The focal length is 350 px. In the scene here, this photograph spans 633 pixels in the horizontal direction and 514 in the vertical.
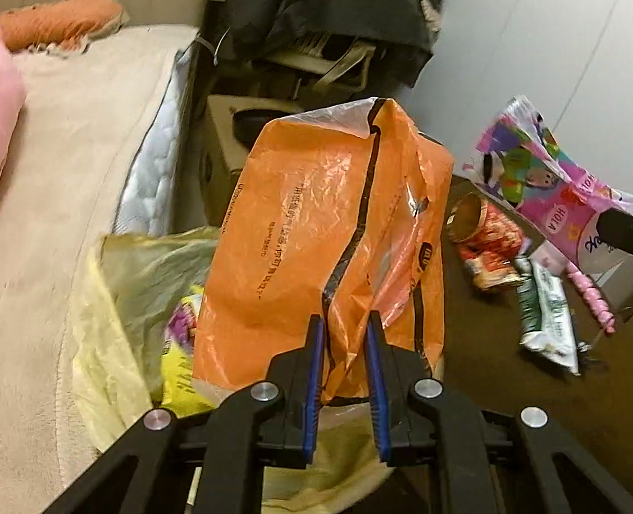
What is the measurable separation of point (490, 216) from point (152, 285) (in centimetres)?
35.1

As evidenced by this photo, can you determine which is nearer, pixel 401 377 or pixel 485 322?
pixel 401 377

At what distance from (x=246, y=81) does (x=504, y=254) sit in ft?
4.58

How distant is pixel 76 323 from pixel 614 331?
63.9 centimetres

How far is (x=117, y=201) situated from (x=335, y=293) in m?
0.27

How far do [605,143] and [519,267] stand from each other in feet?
1.92

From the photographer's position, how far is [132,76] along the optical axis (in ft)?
1.63

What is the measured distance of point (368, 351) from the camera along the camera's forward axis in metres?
0.10

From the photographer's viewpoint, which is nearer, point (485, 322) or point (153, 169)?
point (485, 322)

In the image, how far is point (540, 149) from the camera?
13.0 centimetres

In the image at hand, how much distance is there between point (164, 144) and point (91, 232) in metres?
0.21

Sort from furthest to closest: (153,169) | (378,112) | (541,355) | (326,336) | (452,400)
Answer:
(153,169)
(541,355)
(378,112)
(326,336)
(452,400)

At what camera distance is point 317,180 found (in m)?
0.15

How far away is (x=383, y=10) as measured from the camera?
0.81 m

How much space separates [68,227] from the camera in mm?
245

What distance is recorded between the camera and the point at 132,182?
32.6 centimetres

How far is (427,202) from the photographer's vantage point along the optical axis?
132mm

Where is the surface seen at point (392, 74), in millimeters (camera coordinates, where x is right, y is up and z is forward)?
(257, 632, 1052)

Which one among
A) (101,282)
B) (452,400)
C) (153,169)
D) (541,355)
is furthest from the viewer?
(153,169)

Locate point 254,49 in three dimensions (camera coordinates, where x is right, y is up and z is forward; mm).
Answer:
(-206, 652, 935)

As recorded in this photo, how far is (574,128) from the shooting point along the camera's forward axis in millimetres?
680

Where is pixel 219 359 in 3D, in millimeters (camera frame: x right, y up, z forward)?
(-39, -41, 130)

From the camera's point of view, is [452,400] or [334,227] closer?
[452,400]
